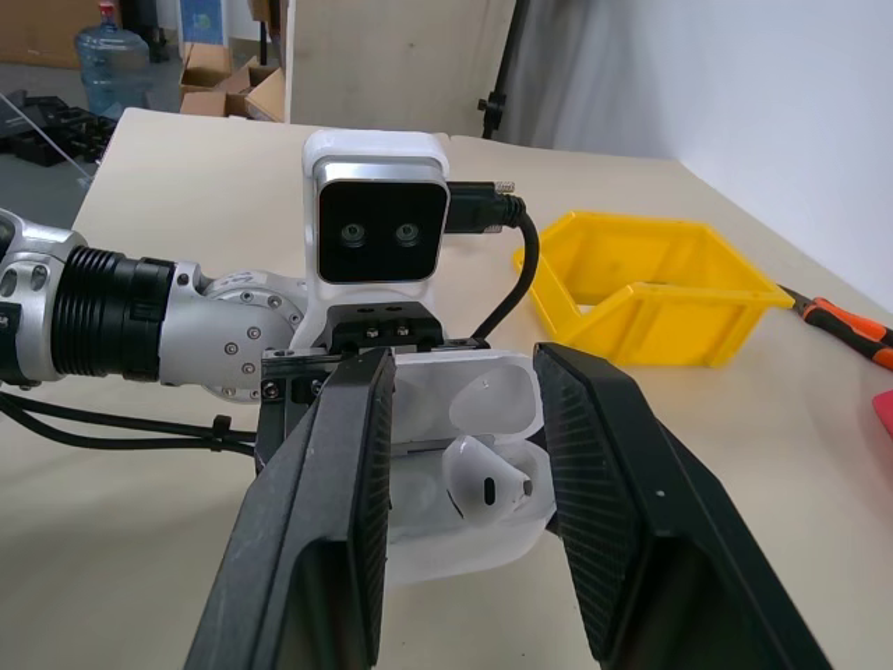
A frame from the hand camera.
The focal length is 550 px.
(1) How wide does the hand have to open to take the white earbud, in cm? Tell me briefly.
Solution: About 2.0 cm across.
